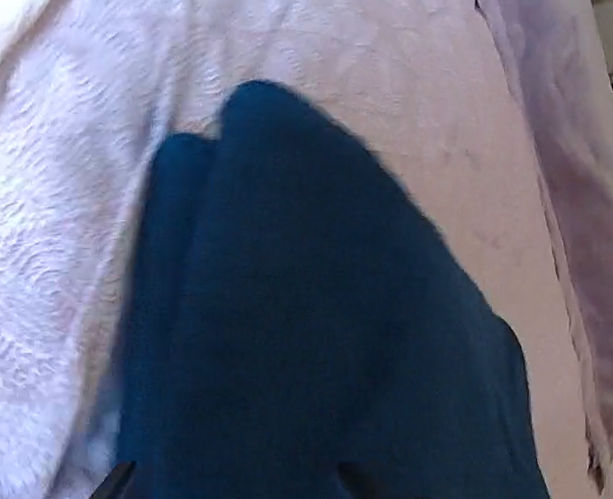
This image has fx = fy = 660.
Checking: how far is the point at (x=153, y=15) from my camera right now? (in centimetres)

Seen from the camera, the point at (x=153, y=15) lies at a depth of 23.3 centimetres.

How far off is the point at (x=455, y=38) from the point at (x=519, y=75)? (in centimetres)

The straight-line distance between the point at (x=519, y=75) and the point at (x=455, y=38) is 16.4 centimetres.

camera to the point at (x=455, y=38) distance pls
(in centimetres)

The distance between the lens and the point at (x=455, y=38) is 61.0 centimetres.

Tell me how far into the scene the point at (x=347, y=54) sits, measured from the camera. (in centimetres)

The distance between the lens and the point at (x=347, y=54) is 37.0 centimetres.

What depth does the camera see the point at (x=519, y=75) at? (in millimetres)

The distance between the lens and the point at (x=519, y=75) is 734 millimetres.

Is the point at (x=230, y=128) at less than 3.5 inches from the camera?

No

